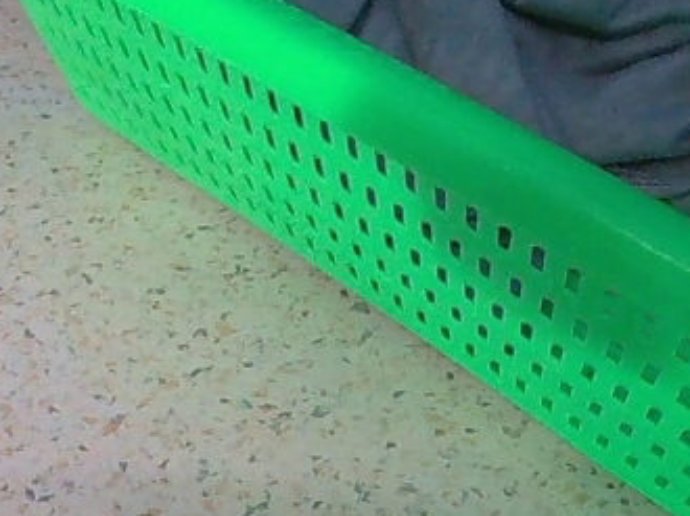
please estimate depth for the spot at pixel x=429, y=326
[A] 10 centimetres [B] 19 centimetres [C] 39 centimetres [D] 79 centimetres

B

Along the viewing direction, how far away is the spot at pixel x=561, y=189?
[A] 7 centimetres [B] 11 centimetres

B

i need the depth for the spot at pixel x=143, y=76
[A] 21 centimetres [B] 14 centimetres

A

From where the camera sits, does the spot at pixel x=189, y=67 lie nearer than the spot at pixel x=258, y=232?
[A] Yes [B] No

A

